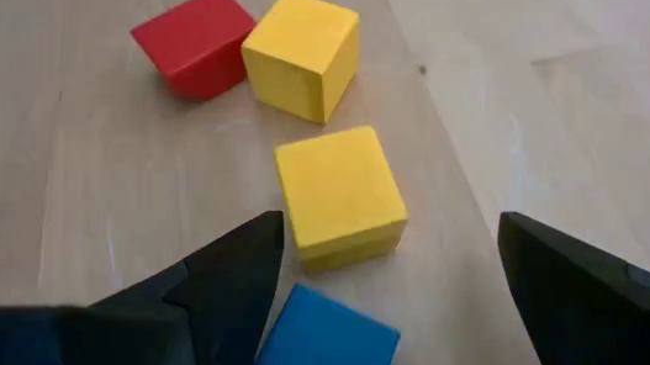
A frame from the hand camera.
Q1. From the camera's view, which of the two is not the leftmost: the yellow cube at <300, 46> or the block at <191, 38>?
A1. the yellow cube

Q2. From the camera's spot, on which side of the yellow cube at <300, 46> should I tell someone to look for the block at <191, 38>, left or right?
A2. left

